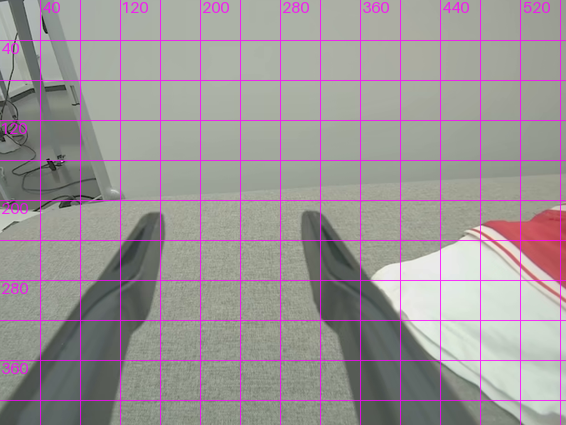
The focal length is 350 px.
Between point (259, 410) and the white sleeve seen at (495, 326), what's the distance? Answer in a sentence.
The white sleeve seen at (495, 326) lies at a distance from point (259, 410) of about 15.4 centimetres.
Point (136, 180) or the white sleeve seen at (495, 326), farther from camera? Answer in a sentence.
Of point (136, 180) and the white sleeve seen at (495, 326), the camera is farther from point (136, 180).
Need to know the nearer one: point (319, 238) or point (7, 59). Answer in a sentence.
Out of point (319, 238) and point (7, 59), closest to the camera is point (319, 238).
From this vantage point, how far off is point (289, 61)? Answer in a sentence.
The camera sees point (289, 61) at a depth of 53.3 centimetres.
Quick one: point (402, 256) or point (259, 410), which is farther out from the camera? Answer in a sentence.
Out of point (259, 410) and point (402, 256), the one further from the camera is point (402, 256).
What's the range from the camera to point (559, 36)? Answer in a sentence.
The distance between the lens and point (559, 36) is 52.7 centimetres.
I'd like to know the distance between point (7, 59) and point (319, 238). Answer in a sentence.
The 3D distance between point (7, 59) and point (319, 238) comes to 303.7 centimetres.
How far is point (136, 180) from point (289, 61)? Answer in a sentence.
distance from point (136, 180) to point (289, 61) is roughly 36.1 centimetres
